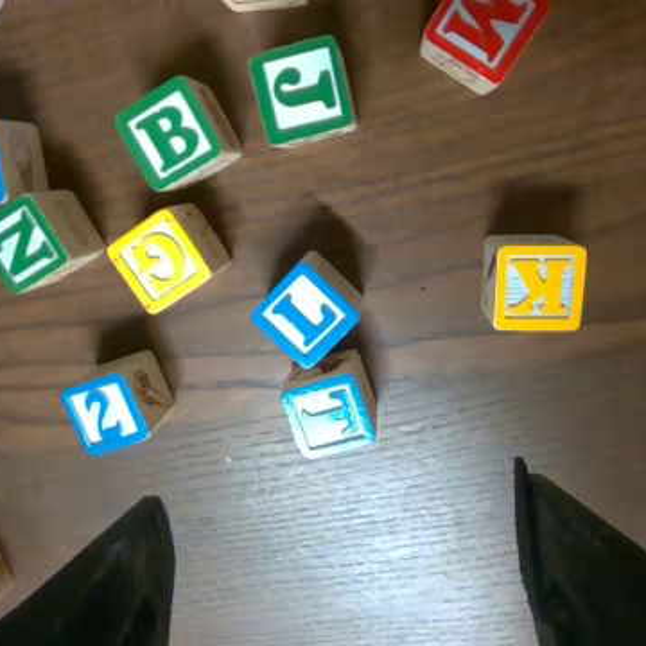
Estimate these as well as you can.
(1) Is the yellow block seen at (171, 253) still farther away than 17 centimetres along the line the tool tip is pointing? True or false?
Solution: false
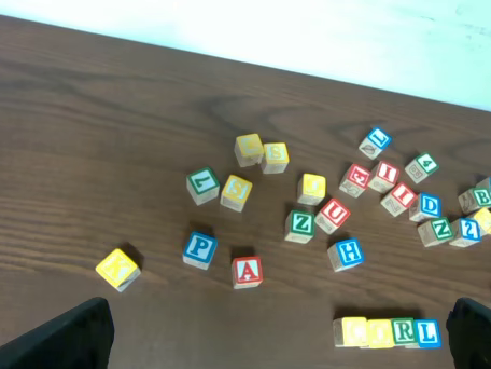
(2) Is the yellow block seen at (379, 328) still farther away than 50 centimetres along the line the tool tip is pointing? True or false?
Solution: false
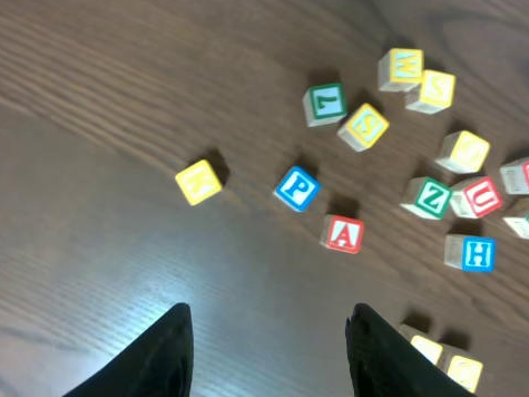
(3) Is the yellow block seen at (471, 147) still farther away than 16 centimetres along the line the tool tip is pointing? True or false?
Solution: true
